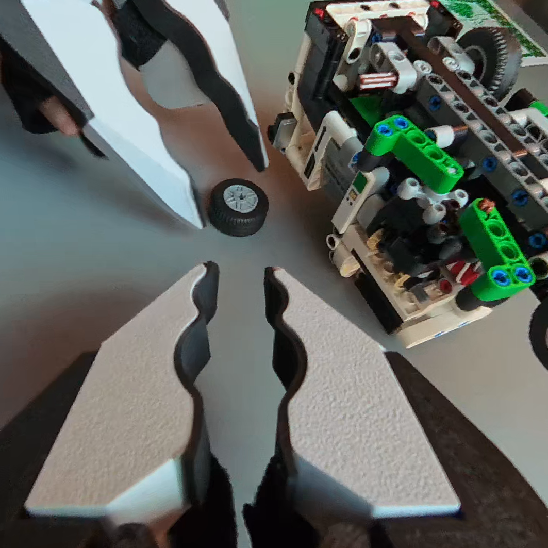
1. does the camera sit more than 12 centimetres from the point at (527, 162)
Return a boolean.
true
2. For this image, is the point at (324, 324) less than 6 centimetres away from the camera? Return a boolean.
false
3. Checking: how far is the wheel at (238, 206) from the point at (422, 402)? Reply in plain English.
A string stretched from the wheel at (238, 206) to the point at (422, 402) would measure 15.2 centimetres.
